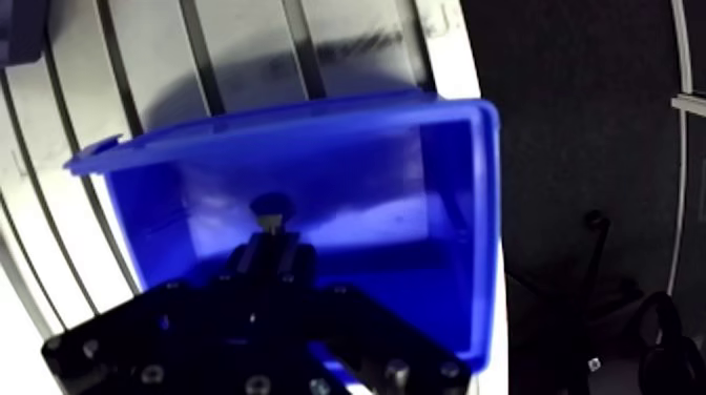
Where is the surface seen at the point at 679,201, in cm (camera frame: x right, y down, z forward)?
(121.4, -2.7, 111.1)

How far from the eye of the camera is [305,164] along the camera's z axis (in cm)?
19.4

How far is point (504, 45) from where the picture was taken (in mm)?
977

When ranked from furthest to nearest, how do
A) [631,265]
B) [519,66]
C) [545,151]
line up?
[631,265] → [545,151] → [519,66]

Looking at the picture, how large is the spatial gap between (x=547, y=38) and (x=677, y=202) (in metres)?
0.804

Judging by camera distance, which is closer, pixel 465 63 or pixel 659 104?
pixel 465 63

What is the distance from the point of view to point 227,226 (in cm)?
20.8

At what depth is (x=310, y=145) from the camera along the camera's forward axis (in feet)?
0.624

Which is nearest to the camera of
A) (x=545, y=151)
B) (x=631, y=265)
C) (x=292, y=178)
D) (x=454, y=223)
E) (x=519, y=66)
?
(x=454, y=223)

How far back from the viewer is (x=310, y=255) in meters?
0.160

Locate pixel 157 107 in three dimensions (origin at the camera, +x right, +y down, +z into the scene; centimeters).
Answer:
(-10.0, -5.3, 18.9)

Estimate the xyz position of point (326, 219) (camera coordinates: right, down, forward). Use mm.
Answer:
(-11, 5, 204)

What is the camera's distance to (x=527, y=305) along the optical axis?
4.010 ft

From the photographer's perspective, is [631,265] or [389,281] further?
[631,265]

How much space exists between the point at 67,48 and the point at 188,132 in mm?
122

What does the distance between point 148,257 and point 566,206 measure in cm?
123.6

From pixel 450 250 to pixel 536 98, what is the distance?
1026 millimetres

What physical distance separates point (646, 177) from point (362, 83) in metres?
1.358

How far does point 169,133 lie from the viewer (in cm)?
16.0

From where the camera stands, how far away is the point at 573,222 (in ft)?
3.797

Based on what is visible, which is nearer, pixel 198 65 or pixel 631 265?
pixel 198 65

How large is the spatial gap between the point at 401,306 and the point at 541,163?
1.080 metres

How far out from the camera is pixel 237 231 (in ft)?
0.685
